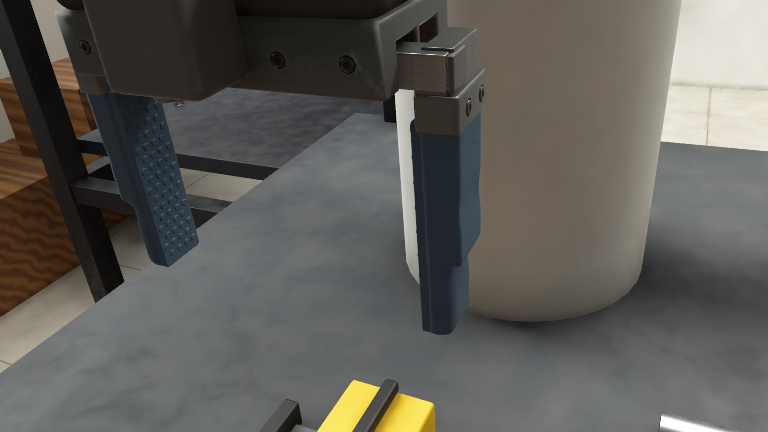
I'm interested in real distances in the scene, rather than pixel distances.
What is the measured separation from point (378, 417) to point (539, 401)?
11.8 centimetres

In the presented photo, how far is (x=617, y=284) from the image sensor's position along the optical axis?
444 millimetres

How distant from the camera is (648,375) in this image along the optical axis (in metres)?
0.387

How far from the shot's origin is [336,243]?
0.552m

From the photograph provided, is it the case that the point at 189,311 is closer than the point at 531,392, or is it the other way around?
the point at 531,392

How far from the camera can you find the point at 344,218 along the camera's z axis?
0.590 meters

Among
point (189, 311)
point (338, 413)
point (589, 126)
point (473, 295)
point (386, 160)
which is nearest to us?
point (338, 413)

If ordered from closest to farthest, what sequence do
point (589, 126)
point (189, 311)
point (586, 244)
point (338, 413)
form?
point (338, 413) < point (589, 126) < point (586, 244) < point (189, 311)

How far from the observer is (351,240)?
1.819ft

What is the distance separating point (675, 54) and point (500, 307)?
3.349 meters

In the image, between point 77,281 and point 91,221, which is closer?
point 91,221

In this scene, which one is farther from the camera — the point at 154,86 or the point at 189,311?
the point at 189,311

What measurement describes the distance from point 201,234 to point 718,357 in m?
0.432

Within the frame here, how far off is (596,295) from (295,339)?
0.213 meters

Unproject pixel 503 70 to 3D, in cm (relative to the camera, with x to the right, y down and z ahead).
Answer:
(6.8, -8.3, 35.8)

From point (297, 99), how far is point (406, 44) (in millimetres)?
1690

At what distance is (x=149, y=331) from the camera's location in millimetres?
463

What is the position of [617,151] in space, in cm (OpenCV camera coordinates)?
(14.4, -4.0, 38.6)

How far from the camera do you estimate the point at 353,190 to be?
0.641 m

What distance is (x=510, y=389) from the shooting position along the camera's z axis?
385 mm

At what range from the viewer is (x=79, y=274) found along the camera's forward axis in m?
2.162

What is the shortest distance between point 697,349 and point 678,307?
44mm

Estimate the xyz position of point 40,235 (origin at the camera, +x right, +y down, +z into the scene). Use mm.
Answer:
(-1129, 64, 2057)
